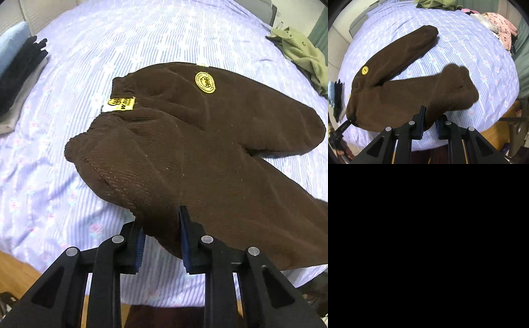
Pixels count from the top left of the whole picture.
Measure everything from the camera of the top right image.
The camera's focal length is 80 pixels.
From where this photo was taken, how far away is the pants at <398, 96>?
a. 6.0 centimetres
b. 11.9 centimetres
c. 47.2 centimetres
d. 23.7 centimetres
d. 23.7 centimetres

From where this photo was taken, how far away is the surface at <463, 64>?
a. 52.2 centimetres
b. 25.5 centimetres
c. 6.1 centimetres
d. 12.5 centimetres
b. 25.5 centimetres

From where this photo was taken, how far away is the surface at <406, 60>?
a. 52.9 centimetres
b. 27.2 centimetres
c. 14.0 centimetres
b. 27.2 centimetres

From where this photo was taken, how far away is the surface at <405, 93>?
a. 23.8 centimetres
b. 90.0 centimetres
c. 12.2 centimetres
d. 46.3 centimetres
a. 23.8 centimetres

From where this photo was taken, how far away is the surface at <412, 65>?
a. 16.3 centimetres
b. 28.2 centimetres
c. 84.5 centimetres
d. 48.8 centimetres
b. 28.2 centimetres

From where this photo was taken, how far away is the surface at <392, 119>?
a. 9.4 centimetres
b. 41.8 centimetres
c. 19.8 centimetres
c. 19.8 centimetres

